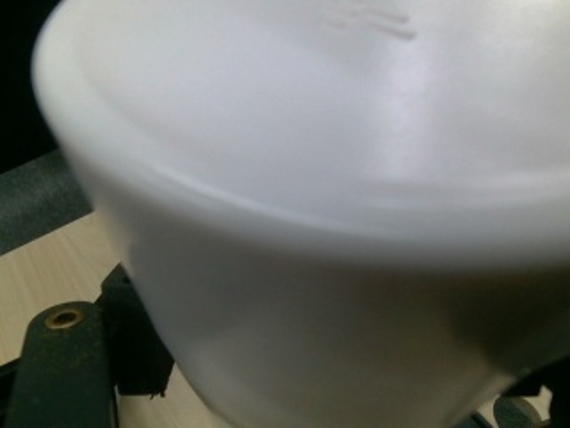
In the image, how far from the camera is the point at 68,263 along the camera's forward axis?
50.1 cm

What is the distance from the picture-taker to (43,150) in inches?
54.52

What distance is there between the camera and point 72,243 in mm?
521

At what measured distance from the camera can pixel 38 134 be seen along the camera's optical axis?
133.1 centimetres

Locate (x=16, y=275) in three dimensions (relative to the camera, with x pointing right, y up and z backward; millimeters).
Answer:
(-341, -78, -483)

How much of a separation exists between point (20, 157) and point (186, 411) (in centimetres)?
133.3

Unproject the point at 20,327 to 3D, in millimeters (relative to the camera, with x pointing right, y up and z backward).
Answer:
(-308, -132, -441)

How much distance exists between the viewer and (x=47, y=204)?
1.357 metres

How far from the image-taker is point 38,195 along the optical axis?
138.0 cm

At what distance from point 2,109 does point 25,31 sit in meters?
0.267

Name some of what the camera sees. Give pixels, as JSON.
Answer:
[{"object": "jar", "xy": [364, 232]}]

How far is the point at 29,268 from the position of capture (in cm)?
49.2

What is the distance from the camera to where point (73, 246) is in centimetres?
51.8
